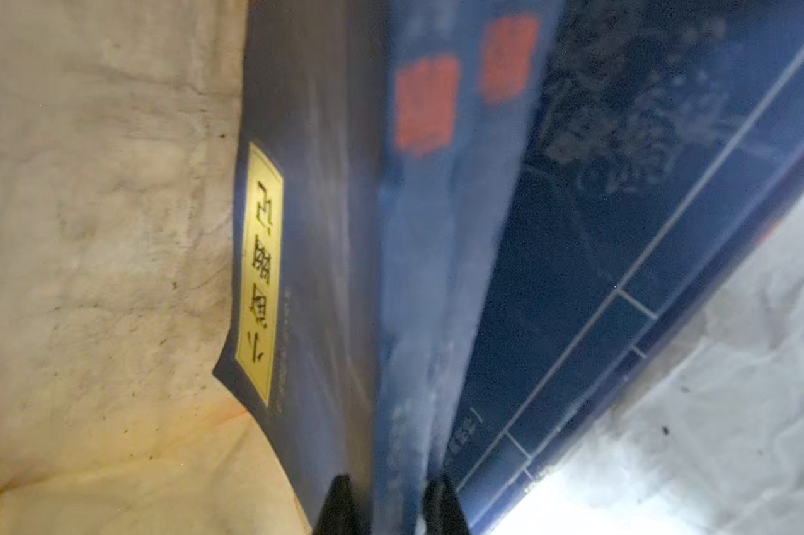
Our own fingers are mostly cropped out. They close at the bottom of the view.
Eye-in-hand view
What's the sideways correction so the jaws line up with the yellow title label?
46mm to the left.
In the direction the gripper is pointing, how far off is the yellow title label?
64mm.
